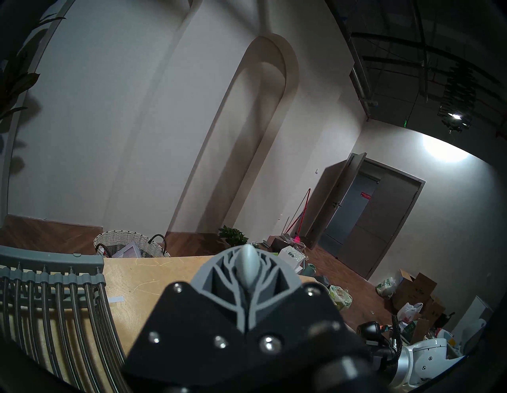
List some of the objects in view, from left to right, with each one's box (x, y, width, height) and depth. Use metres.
white woven basket: [94, 230, 76, 28], 1.052 m
green potted plant: [218, 225, 30, 22], 2.008 m
brown cardboard box: [266, 235, 25, 17], 2.793 m
gray door: [306, 153, 60, 95], 3.972 m
gray door: [318, 173, 60, 83], 4.292 m
white plastic bag: [329, 285, 24, 25], 1.852 m
gray door: [337, 171, 84, 107], 3.458 m
white plastic bag: [376, 277, 21, 21], 2.976 m
brown cardboard box: [392, 269, 44, 41], 2.498 m
white plastic bag: [397, 302, 26, 22], 2.133 m

